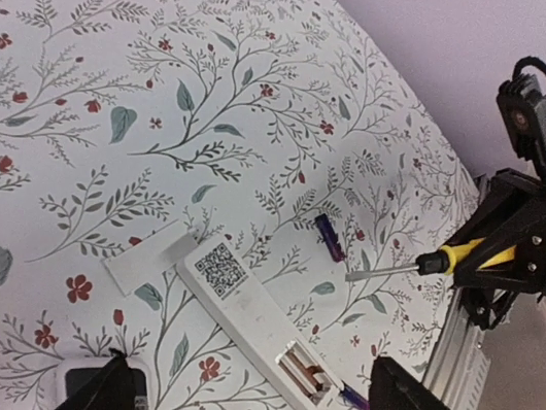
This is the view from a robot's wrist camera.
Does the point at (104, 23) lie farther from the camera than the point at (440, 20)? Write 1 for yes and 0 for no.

0

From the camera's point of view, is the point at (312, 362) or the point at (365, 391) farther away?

The point at (365, 391)

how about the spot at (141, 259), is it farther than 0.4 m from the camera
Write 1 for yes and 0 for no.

0

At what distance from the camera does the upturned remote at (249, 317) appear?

Around 0.213 m

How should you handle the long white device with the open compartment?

Hold it steady by its sides and avoid pressing hard on the open compartment.

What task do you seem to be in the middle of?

You seem to be working on the battery compartment of a white remote-like device, with a screwdriver in use.

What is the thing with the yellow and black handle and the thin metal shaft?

It looks like a screwdriver.

